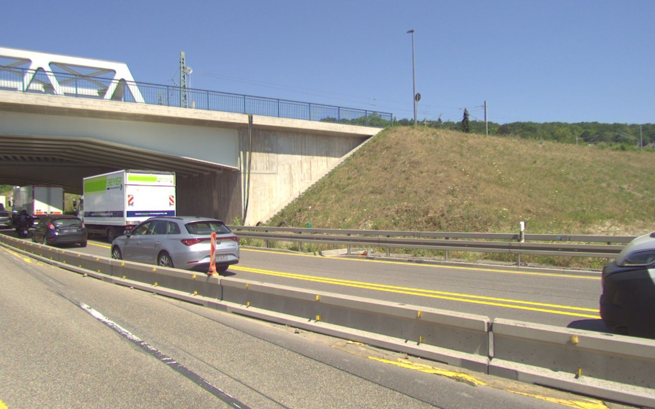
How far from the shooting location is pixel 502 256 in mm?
14040

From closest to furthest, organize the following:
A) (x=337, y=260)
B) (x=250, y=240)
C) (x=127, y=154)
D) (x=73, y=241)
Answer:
(x=250, y=240) < (x=337, y=260) < (x=73, y=241) < (x=127, y=154)

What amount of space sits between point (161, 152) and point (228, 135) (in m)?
4.65

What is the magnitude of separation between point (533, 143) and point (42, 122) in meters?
38.5

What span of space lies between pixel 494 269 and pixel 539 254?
118cm

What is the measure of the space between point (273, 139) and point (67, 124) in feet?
41.8

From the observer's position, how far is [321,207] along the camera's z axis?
24.7 meters

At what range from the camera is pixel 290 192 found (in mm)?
29226

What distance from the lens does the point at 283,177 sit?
29.0 metres

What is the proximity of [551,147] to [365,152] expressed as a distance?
20010 mm

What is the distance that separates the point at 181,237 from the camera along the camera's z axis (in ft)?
29.4

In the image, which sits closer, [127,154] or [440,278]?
[440,278]

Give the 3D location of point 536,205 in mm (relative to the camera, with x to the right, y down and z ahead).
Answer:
(10727, 69, 22133)

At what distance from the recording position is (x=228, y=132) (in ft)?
90.7

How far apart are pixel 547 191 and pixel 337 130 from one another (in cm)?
1396

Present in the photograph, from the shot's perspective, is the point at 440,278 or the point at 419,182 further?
the point at 419,182

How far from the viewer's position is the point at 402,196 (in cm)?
2209

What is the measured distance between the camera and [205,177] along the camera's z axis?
30.8 metres

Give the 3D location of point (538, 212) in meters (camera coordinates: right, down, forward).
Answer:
(10.33, 0.41, 21.13)

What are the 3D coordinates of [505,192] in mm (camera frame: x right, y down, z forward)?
(9313, -588, 22387)

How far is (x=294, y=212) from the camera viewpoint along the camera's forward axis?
2493 cm

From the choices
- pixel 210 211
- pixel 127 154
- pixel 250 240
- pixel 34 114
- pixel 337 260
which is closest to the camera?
pixel 250 240

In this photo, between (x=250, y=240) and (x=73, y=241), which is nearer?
(x=250, y=240)
